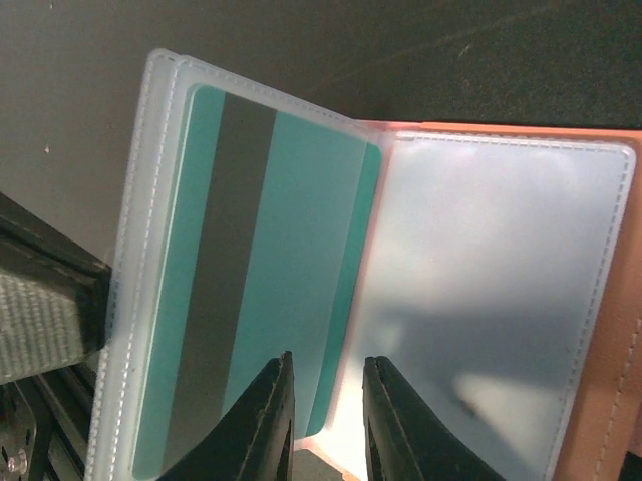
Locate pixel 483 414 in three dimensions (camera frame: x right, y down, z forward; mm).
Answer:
(38, 40, 89)

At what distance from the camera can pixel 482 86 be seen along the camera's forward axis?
9.9 centimetres

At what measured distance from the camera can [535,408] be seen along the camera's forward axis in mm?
82

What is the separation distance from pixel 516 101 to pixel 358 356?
7.8 cm

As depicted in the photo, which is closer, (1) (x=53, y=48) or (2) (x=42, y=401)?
(2) (x=42, y=401)

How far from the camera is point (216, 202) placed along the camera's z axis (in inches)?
3.06

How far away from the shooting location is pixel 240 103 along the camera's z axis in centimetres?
7.8

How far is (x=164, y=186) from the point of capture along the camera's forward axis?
71 mm

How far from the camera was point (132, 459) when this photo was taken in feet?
0.25

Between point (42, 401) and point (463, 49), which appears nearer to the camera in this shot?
point (463, 49)

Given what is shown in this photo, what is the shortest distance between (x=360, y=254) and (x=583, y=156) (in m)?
0.06

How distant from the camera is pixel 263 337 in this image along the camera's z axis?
92 mm

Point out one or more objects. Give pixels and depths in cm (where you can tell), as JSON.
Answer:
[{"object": "open holder", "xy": [614, 422], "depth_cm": 7.5}, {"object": "clear sleeve", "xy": [151, 200]}, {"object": "teal credit card", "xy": [292, 252], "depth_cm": 9.4}]

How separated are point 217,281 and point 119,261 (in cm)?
1.9

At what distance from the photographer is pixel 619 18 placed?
0.271 ft

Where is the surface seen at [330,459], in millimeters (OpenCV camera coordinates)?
(4, 65, 117)

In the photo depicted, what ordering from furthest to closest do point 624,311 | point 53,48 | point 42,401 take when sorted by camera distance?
point 53,48
point 42,401
point 624,311

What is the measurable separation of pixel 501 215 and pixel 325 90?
0.07 m
